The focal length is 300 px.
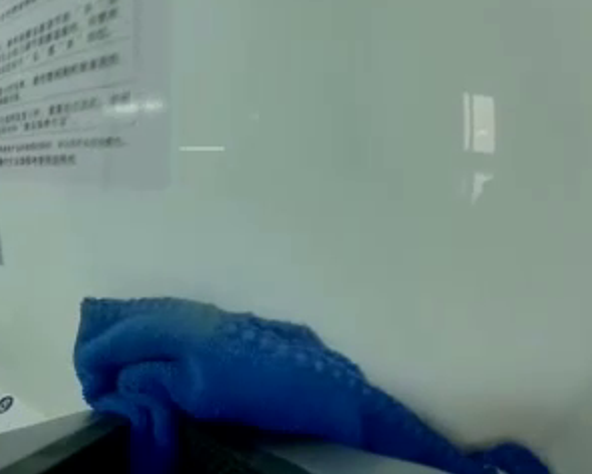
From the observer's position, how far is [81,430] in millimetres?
60

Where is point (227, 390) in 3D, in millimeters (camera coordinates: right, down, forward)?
(-19, 49, 90)

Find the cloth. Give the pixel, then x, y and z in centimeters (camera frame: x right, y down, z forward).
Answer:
(225, 364), at (-2.1, 4.1, 9.2)

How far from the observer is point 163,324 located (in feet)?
0.310

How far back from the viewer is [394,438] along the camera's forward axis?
103 mm

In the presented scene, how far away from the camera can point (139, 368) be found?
0.087 meters

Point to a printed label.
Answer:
(45,35)

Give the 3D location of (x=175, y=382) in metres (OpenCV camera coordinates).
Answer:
(-0.036, 0.048, 0.087)

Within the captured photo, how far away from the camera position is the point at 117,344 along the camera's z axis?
0.289 ft

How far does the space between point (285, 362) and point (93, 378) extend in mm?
70

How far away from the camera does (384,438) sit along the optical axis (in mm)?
102

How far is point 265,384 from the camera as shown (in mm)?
94

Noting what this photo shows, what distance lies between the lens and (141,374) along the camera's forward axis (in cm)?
8.5
